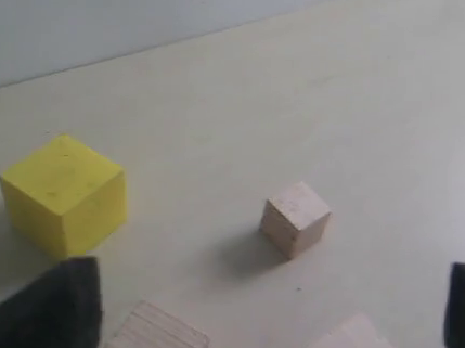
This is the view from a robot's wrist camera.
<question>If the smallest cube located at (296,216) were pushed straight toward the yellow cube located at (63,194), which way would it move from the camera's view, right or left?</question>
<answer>left</answer>
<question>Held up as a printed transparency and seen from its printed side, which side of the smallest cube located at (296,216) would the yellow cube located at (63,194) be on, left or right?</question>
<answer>left</answer>
